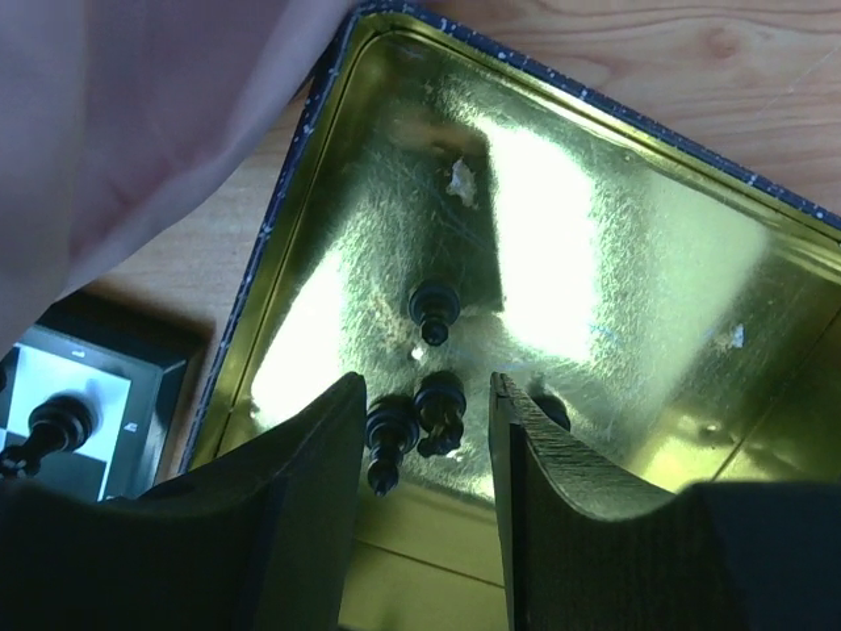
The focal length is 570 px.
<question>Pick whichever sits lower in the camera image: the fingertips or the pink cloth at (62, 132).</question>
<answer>the fingertips</answer>
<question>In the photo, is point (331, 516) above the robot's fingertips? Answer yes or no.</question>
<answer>no</answer>
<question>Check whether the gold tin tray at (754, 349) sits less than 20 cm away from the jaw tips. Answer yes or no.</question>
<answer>yes</answer>
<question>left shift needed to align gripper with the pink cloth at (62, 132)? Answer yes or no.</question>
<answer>yes</answer>
